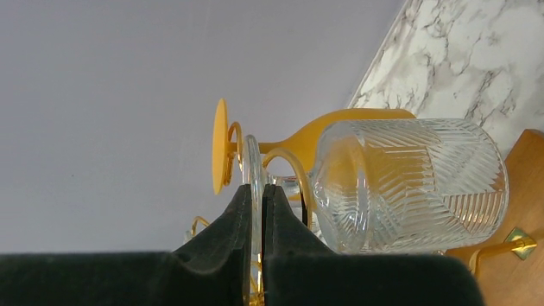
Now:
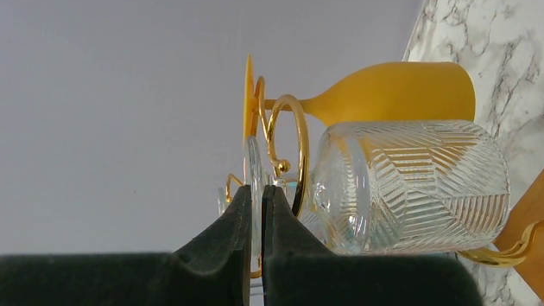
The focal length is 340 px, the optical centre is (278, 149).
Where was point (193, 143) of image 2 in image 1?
[144, 128]
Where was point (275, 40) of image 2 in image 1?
[246, 25]
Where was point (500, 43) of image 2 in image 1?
[480, 68]
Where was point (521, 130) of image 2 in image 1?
hidden
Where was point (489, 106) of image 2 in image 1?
hidden
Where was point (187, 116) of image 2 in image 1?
[139, 99]
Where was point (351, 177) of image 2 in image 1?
moved
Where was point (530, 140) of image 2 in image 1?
hidden
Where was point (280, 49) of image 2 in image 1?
[250, 35]
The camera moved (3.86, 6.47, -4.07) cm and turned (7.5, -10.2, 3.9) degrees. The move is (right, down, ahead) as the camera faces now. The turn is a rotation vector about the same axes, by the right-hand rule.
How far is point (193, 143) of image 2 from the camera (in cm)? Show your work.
In image 1: (144, 128)
Lens distortion: small
With the camera's turn undone = (144, 128) rotated by (-7.5, 10.2, -3.9) degrees = (210, 179)
Shift in y = 179 - 143 = 36 px
Pixels from centre = 179 - 149 = 30 px
Depth = (focal length * move down - pixels from centre * move ahead) / shift = (340 * 6.47 - 30 * (-4.07)) / 36 = (2199.8 - (-122.1)) / 36 = 2321.9 / 36 = 64.5 cm
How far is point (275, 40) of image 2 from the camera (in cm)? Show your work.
In image 1: (246, 25)
Lens distortion: small
With the camera's turn undone = (246, 25) rotated by (-7.5, 10.2, -3.9) degrees = (300, 74)
Shift in y = 74 - 40 = 34 px
Pixels from centre = 74 - 149 = -75 px
Depth = (focal length * move down - pixels from centre * move ahead) / shift = (340 * 6.47 - (-75) * (-4.07)) / 34 = (2199.8 - 305.25) / 34 = 1894.55 / 34 = 55.7 cm
